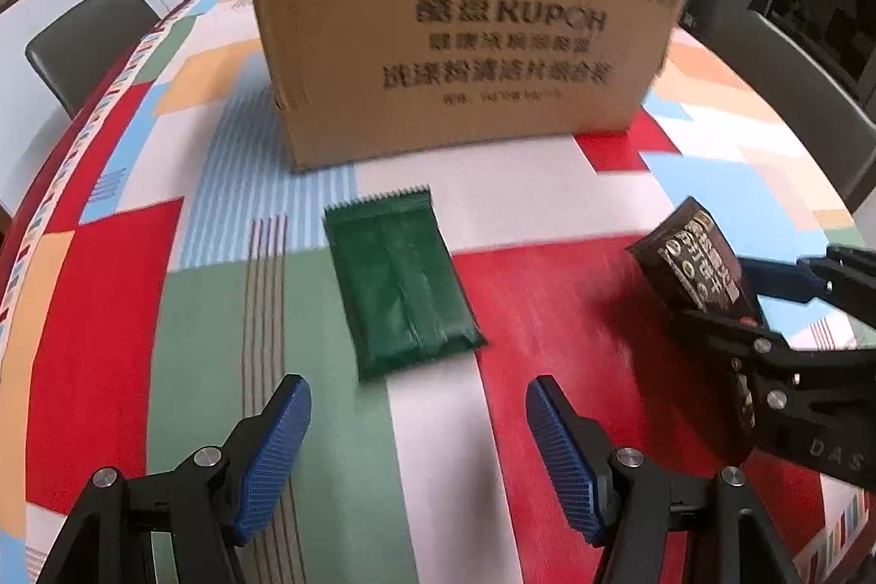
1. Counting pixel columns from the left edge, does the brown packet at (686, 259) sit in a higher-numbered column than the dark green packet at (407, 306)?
yes
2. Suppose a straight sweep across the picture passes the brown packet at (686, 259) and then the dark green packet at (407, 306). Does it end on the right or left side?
left
